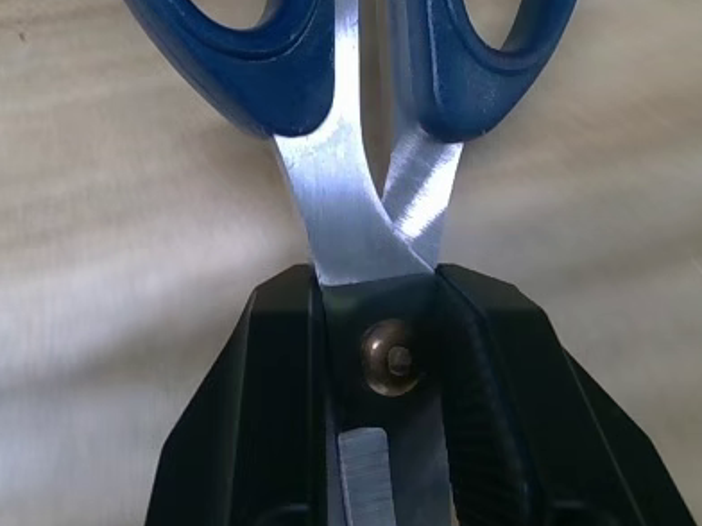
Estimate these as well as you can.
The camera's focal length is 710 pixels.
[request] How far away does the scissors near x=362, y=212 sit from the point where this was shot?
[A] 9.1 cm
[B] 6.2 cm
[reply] A
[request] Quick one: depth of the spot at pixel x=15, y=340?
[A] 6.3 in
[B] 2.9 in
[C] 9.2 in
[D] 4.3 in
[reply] D
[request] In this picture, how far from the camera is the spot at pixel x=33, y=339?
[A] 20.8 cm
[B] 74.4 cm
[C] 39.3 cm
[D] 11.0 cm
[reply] D
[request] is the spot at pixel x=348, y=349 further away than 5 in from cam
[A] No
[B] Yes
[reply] A
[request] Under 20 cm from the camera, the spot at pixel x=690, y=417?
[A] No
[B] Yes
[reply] B
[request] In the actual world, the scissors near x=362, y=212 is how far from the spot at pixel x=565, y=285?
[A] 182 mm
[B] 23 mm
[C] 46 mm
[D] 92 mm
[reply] C
